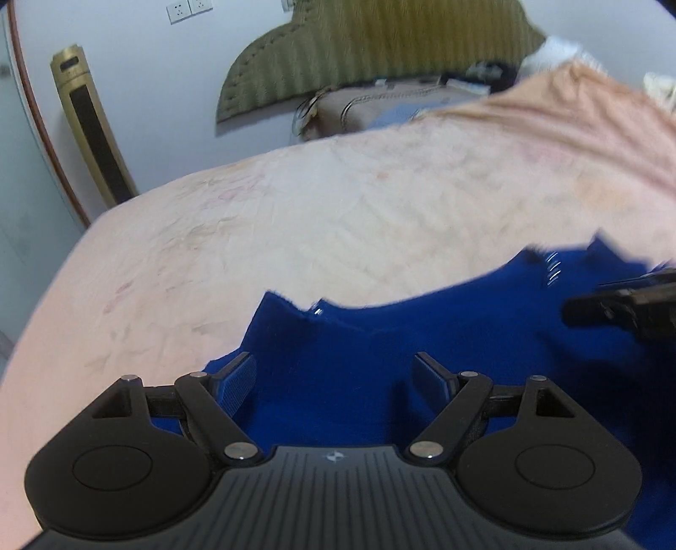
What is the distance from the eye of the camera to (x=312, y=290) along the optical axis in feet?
0.835

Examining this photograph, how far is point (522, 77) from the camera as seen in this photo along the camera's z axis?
588 mm

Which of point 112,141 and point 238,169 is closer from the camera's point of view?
point 238,169

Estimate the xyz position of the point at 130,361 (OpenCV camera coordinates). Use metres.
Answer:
(-0.176, 0.072, 0.225)

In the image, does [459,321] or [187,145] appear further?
[187,145]

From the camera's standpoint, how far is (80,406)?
191mm

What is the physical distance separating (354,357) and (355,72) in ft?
4.343

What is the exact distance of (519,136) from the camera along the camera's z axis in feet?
1.396

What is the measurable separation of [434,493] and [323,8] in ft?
4.626

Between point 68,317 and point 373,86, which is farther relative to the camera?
point 373,86

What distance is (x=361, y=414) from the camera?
0.536 feet

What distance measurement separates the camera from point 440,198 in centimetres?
32.7

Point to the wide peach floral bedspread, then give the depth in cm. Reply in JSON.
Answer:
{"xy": [338, 220], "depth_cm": 32.4}

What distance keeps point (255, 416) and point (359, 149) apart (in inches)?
16.57

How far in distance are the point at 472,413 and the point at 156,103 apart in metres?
1.362

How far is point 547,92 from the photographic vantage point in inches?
19.75

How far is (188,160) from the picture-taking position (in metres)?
1.156

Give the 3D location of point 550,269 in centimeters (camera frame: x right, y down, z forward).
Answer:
(17.4, -0.8, 20.8)
